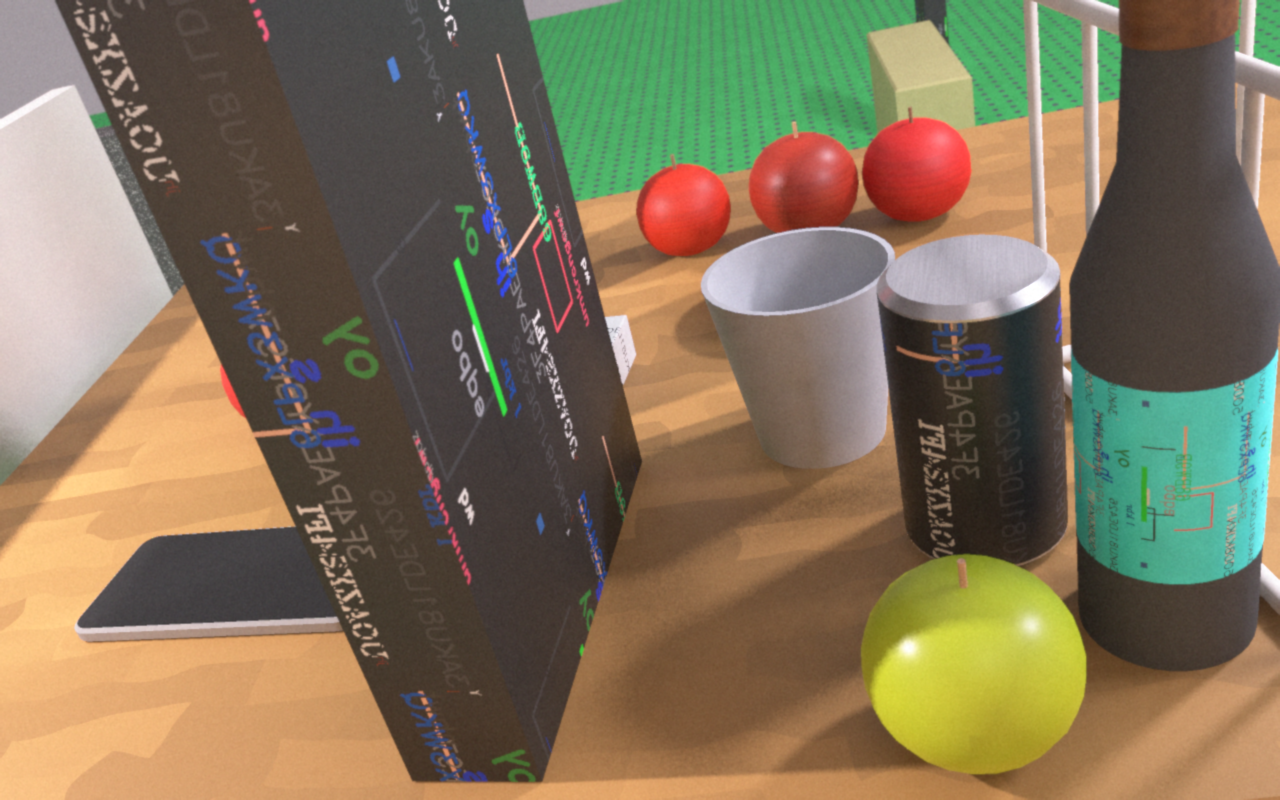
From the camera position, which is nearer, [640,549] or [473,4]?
[473,4]

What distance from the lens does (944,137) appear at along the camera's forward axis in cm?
72.6

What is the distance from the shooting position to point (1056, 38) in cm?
311.5

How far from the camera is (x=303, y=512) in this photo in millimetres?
366

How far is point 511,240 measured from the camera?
433mm

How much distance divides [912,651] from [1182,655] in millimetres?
110

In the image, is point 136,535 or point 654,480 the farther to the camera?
point 136,535

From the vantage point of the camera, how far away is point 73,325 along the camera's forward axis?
87.3 centimetres

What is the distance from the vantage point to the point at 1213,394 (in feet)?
1.117

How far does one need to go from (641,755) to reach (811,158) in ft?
1.449

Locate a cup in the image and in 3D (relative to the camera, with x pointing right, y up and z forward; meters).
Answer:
(806,353), at (0.073, 0.021, 0.503)

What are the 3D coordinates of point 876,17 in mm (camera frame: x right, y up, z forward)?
(768, 1243, 3710)

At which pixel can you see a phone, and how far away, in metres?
(212, 589), 0.555 metres

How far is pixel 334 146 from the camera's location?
0.311 metres

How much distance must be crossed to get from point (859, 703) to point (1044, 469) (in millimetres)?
114

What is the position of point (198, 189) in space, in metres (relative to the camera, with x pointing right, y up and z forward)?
(-0.119, 0.057, 0.309)

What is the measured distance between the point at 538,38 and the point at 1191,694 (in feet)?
14.675

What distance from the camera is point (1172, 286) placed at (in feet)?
1.079
